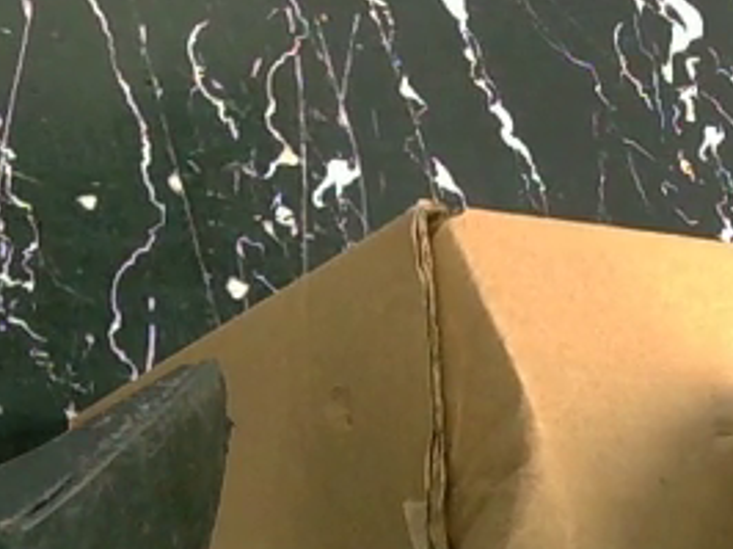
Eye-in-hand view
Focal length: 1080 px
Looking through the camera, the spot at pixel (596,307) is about 14.1cm away.
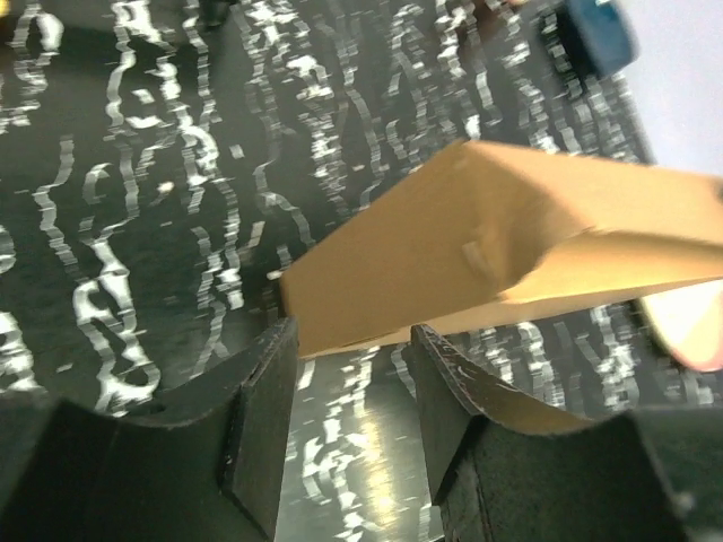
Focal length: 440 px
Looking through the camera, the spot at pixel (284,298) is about 29.8cm away.
